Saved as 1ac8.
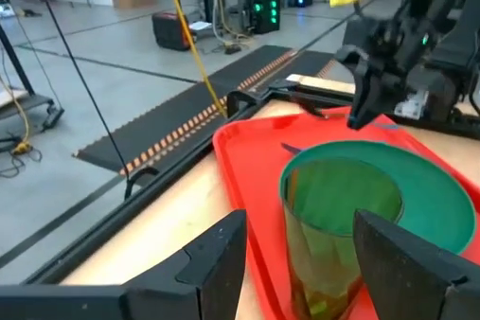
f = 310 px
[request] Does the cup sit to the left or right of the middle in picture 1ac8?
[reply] Right.
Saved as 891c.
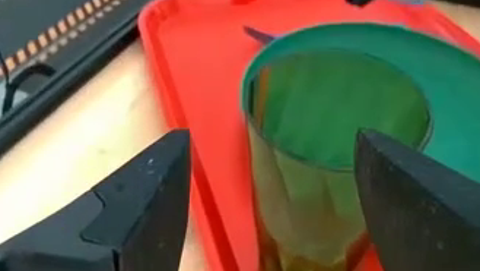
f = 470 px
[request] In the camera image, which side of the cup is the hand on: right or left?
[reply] Left.
